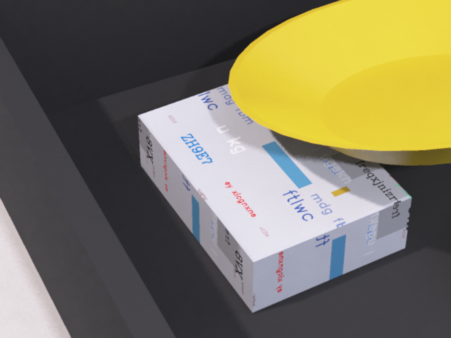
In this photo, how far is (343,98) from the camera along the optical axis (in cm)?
52.9

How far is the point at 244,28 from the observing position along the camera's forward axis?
0.60 metres

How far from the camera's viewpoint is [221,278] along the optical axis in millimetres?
504

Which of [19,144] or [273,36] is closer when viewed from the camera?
[19,144]

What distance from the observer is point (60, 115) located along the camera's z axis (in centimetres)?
57.6

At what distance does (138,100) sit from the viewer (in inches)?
23.00

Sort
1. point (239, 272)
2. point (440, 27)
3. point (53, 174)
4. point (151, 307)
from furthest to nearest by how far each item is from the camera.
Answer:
point (440, 27) → point (239, 272) → point (53, 174) → point (151, 307)

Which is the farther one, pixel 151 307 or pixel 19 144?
pixel 19 144

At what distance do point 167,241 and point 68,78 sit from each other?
0.316ft

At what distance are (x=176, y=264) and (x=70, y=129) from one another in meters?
0.09

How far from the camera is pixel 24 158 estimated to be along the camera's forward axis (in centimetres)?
46.6

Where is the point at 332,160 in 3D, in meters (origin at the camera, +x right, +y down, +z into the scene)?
(0.042, -0.003, 0.511)

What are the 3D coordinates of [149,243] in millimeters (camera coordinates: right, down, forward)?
(-30, 29, 518)

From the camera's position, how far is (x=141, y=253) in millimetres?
514

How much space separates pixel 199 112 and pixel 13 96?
0.293 ft

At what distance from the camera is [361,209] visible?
491mm

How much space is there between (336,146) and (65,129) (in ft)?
0.52

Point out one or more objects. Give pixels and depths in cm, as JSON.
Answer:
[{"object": "box", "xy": [269, 198], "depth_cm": 49.6}]
